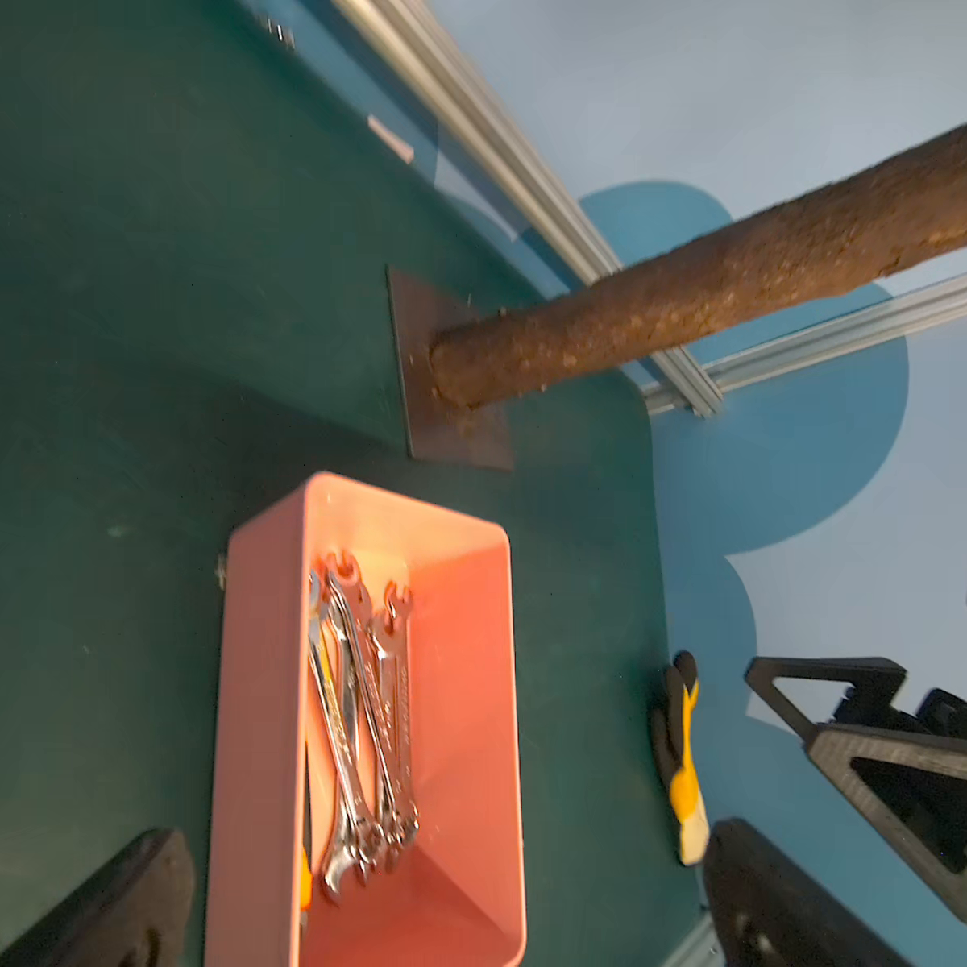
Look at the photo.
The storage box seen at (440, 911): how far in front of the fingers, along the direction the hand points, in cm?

~12.1 centimeters

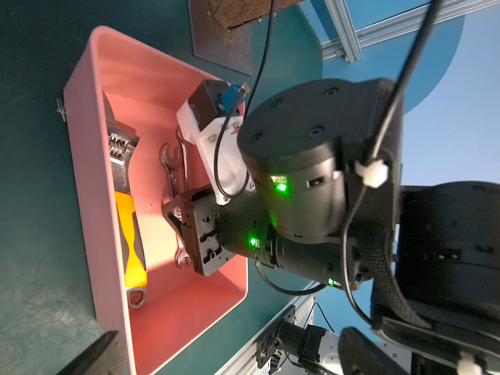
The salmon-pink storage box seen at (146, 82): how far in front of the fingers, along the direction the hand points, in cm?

~15.6 centimeters

